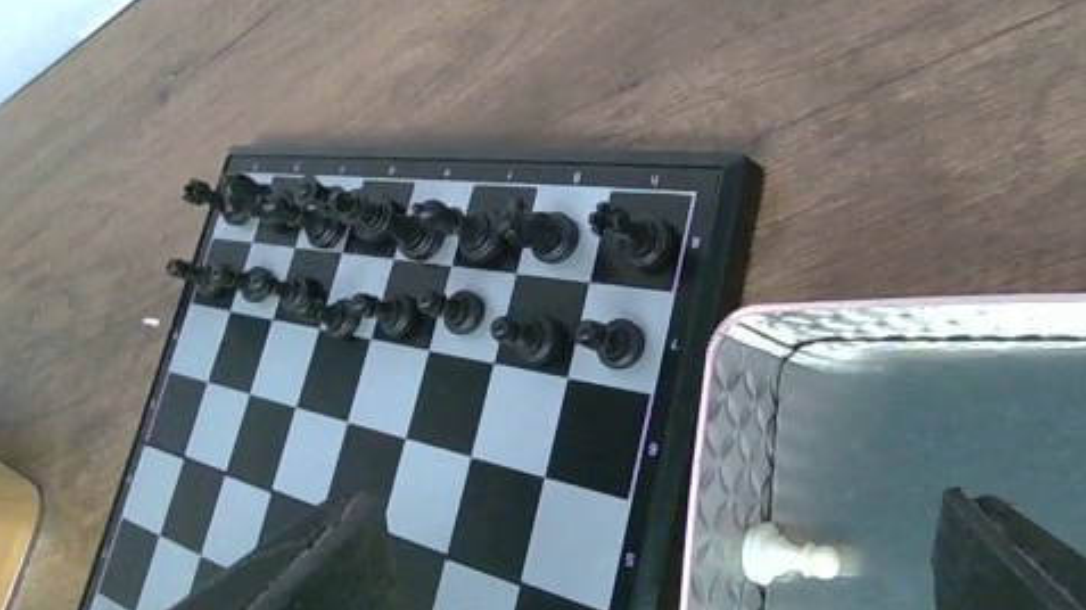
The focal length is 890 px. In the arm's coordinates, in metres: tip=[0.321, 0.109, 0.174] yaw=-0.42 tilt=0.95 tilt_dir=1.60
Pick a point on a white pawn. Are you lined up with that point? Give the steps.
White pawn: at (770, 558)
Spot straight below the gripper: (986, 575)
Gap right in the picture ≈ -0.051 m
Gap up in the picture ≈ 0.004 m
Picture right, in the arm's axes = (cos(yaw), sin(yaw)) = (cos(-0.42), sin(-0.42)) = (0.913, -0.408)
Picture up, in the arm's axes = (-sin(yaw), cos(yaw)) = (0.408, 0.913)
Move = gap right × picture right + gap up × picture up = -0.051 × (0.913, -0.408) + 0.004 × (0.408, 0.913) = (-0.045, 0.024) m
Target = tip + move = (0.321, 0.109) + (-0.045, 0.024) = (0.276, 0.133) m
Distance to move = √((-0.045)² + 0.024²) = 0.051 m
Lined up (within 0.02 m)? 0.051 ≥ 0.02, so no
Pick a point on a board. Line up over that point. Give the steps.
Board: at (527, 481)
Spot straight below the gripper: (986, 575)
Gap right in the picture ≈ -0.133 m
Gap up in the picture ≈ 0.028 m
Picture right, in the arm's axes = (cos(yaw), sin(yaw)) = (cos(-0.42), sin(-0.42)) = (0.913, -0.408)
Picture up, in the arm's axes = (-sin(yaw), cos(yaw)) = (0.408, 0.913)
Move = gap right × picture right + gap up × picture up = -0.133 × (0.913, -0.408) + 0.028 × (0.408, 0.913) = (-0.110, 0.080) m
Target = tip + move = (0.321, 0.109) + (-0.110, 0.080) = (0.211, 0.189) m
Distance to move = √((-0.110)² + 0.080²) = 0.136 m
Lined up before moving (within 0.02 m)? 0.136 ≥ 0.02, so no
